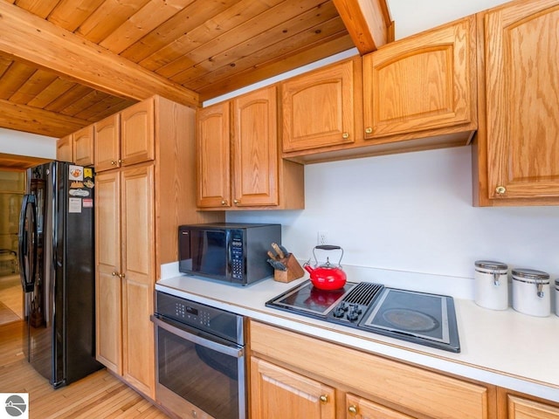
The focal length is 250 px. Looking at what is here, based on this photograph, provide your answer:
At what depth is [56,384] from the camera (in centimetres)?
182

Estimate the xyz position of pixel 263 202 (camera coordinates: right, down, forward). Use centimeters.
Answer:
(-10, -4, 155)

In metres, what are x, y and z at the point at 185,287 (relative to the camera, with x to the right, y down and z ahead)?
(-0.56, 0.47, 1.48)

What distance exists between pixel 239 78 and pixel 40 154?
2.94 m

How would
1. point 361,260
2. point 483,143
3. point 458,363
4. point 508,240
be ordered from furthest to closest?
point 361,260
point 508,240
point 483,143
point 458,363

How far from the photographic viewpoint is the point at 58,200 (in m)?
1.81

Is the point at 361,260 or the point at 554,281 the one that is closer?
the point at 554,281

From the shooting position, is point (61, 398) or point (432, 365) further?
point (61, 398)

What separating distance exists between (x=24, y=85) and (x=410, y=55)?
10.0ft

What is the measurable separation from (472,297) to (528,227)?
0.41m

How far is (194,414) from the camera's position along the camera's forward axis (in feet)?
4.50

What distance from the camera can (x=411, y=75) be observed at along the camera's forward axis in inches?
42.9

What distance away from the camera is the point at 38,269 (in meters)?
1.91

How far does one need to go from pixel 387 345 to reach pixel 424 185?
2.91 ft

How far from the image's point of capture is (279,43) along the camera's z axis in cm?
167

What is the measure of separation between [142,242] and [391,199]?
5.25 feet

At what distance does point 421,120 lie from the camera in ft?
3.51

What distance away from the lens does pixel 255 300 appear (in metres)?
1.25

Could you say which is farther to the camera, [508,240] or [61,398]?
[61,398]

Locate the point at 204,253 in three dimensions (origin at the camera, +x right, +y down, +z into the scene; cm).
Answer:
(-48, 28, 161)

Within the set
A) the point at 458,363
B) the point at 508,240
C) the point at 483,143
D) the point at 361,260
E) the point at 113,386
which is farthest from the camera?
the point at 113,386

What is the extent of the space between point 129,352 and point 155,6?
217cm

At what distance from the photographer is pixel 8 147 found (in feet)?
9.55
